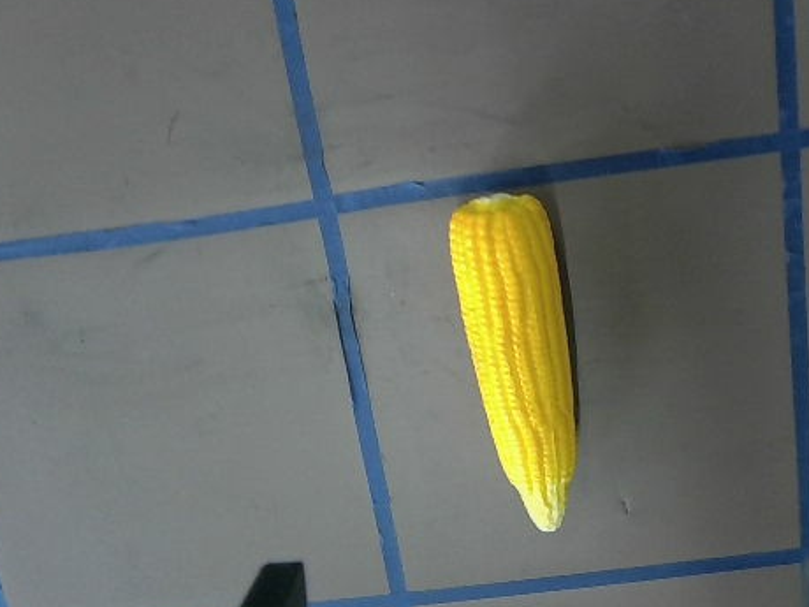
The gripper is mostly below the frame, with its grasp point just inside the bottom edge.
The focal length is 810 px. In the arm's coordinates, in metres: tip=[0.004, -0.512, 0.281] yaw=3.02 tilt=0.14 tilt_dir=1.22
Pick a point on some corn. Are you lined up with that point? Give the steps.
Corn: pixel (502, 243)
Where the gripper would land: (527, 288)
Error right in the image ≈ -0.012 m
Error up in the image ≈ 0.022 m
Image right, in the arm's axes = (cos(yaw), sin(yaw)) = (cos(3.02), sin(3.02)) = (-0.993, 0.121)
Image up, in the arm's axes = (-sin(yaw), cos(yaw)) = (-0.121, -0.993)
Move = error right * image right + error up * image up = -0.012 * (-0.993, 0.121) + 0.022 * (-0.121, -0.993) = (0.009, -0.023) m
Goal = tip + move = (0.004, -0.512) + (0.009, -0.023) = (0.013, -0.535) m
Distance to move = sqrt(0.009^2 + (-0.023)^2) = 0.025 m
Lined up (within 0.02 m)? 0.025 >= 0.02, so no
